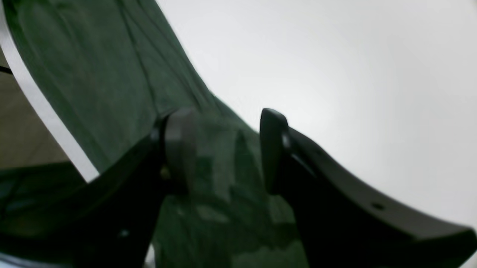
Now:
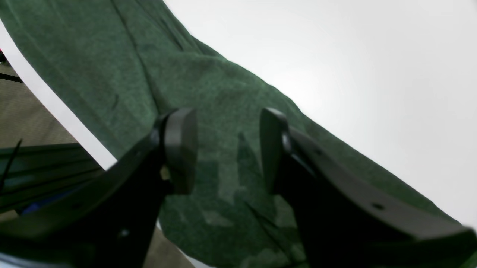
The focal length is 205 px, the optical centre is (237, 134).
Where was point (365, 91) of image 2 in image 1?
[374, 163]
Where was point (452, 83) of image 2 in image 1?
[460, 166]
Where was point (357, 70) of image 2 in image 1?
[367, 142]
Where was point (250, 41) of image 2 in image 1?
[265, 101]
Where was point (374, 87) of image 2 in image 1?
[383, 160]
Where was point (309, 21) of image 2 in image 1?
[325, 87]
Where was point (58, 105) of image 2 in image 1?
[67, 138]
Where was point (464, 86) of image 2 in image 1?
[471, 170]
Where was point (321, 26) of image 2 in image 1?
[336, 94]
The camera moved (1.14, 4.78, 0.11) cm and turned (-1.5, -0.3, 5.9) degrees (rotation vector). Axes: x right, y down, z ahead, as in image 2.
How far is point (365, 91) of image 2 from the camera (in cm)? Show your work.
Same point in image 1: (374, 163)
Lens distortion: small
Without the rotation = (374, 163) rotated by (1.5, 0.3, -5.9) degrees = (377, 143)
Shift in y = 143 - 91 = 52 px
Pixels from centre = 143 - 134 = 9 px
Depth = (focal length × move down - pixels from centre × move ahead) / shift = (205 × 4.78 - 9 × 0.11) / 52 = (979.9 - 0.99) / 52 = 978.91 / 52 = 18.8 cm
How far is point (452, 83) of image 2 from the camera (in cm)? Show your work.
Same point in image 1: (460, 166)
Lens distortion: small
Without the rotation = (460, 166) rotated by (1.5, 0.3, -5.9) degrees = (464, 138)
Shift in y = 138 - 83 = 55 px
Pixels from centre = 138 - 134 = 4 px
Depth = (focal length × move down - pixels from centre × move ahead) / shift = (205 × 4.78 - 4 × 0.11) / 55 = (979.9 - 0.44) / 55 = 979.46 / 55 = 17.8 cm
